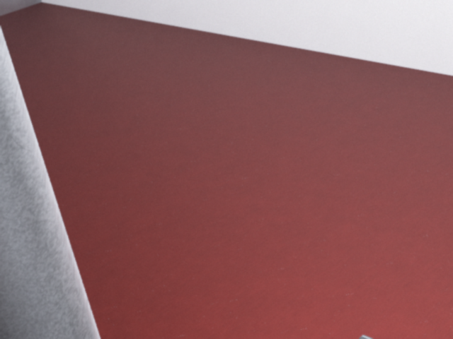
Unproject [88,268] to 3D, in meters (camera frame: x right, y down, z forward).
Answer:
(-0.313, 0.223, 2.414)

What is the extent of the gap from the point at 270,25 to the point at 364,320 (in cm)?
201.5

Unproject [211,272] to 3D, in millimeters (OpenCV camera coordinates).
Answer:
(-33, 232, 2409)

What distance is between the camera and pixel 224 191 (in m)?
2.81

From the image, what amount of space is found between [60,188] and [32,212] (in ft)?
8.10

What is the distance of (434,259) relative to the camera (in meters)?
2.49

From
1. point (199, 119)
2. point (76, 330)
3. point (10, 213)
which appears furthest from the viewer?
point (199, 119)

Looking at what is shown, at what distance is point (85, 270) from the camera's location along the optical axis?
2.40m

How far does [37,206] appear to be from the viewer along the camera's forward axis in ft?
1.20

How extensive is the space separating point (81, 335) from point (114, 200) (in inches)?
93.33

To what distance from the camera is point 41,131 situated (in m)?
3.17

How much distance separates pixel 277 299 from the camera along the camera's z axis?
2.30m

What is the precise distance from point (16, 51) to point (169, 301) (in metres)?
1.87

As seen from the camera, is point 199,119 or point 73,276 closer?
point 73,276

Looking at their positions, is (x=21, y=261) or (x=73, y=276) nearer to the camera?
(x=21, y=261)

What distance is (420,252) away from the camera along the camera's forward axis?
2.52 meters

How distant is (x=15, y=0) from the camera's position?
4396mm

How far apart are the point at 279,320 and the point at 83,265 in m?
0.49

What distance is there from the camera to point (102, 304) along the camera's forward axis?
2.27 m

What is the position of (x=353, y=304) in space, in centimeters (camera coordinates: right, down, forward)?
(27.3, 29.1, 229.1)

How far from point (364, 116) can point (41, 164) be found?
9.934 ft

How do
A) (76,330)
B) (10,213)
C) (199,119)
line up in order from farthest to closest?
1. (199,119)
2. (76,330)
3. (10,213)

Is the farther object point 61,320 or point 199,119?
point 199,119
